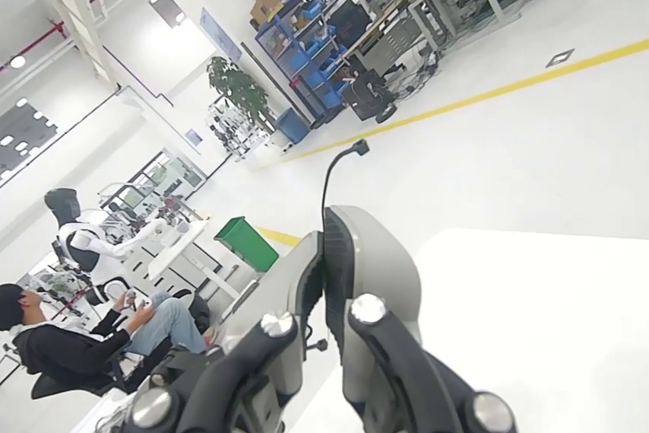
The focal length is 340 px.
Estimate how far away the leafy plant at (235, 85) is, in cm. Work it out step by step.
Real size ≈ 134.8 cm
Endpoints: (209, 62), (272, 118)
Size in pixels = √((272 − 209)² + (118 − 62)²) = 84 px
Distance = focal length × real size ÷ size in pixels = 340 × 134.8 ÷ 84 = 545.6 cm
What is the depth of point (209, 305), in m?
2.952
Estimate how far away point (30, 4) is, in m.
4.972
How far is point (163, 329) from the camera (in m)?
2.023
